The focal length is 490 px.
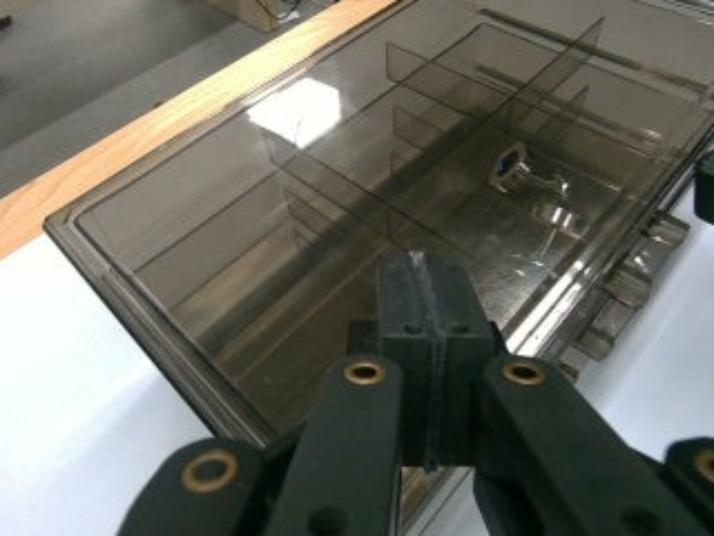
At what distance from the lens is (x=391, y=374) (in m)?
0.071

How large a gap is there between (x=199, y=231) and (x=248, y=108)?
0.051 metres

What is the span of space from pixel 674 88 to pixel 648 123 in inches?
0.76

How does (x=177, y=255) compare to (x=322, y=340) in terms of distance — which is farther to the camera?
(x=322, y=340)

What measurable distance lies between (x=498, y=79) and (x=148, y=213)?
19.5cm

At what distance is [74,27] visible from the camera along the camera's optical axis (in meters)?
1.606

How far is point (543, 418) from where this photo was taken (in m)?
0.061

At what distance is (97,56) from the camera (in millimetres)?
1499

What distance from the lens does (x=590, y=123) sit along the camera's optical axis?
0.242 metres

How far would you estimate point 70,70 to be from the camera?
1.467m

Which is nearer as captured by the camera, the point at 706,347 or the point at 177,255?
the point at 177,255

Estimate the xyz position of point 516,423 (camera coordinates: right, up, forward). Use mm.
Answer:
(20, -20, 61)

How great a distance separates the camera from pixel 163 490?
0.177 feet

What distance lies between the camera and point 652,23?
0.651 feet

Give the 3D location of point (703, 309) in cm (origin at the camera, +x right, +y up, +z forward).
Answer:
(16.3, -1.9, 22.3)

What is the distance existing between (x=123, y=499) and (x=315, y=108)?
0.590 ft

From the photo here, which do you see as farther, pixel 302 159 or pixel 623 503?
pixel 302 159

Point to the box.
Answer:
(362, 202)
